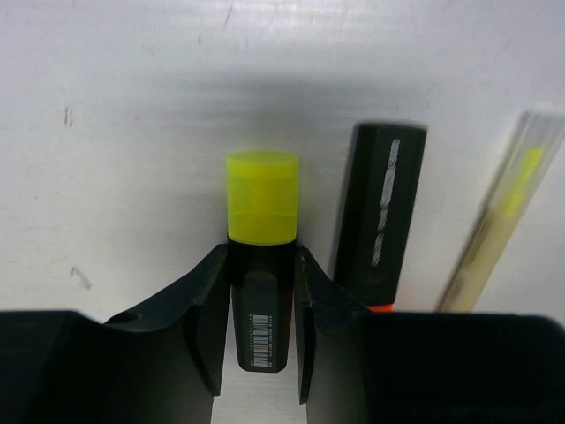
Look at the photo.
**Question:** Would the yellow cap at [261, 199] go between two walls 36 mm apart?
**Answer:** Yes

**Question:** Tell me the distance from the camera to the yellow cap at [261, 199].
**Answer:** 118 mm

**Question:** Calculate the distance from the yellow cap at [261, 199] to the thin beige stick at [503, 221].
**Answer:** 102 mm

